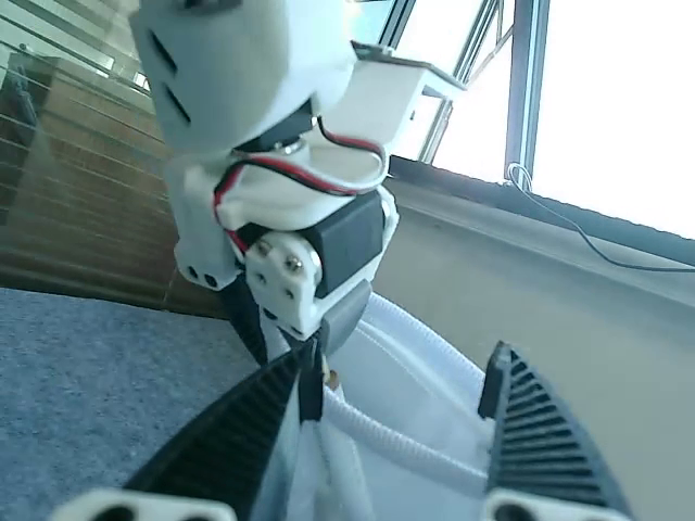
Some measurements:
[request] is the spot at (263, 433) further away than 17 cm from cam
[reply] no
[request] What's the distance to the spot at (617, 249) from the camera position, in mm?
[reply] The camera is 440 mm from the spot at (617, 249).
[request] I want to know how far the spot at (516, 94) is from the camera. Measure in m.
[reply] The depth is 0.825 m.
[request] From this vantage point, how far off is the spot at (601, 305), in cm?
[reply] Roughly 46.8 cm.
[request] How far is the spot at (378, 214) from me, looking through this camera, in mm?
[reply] Maybe 157 mm.
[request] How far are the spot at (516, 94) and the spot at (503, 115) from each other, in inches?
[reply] Somewhere around 1.6 in.
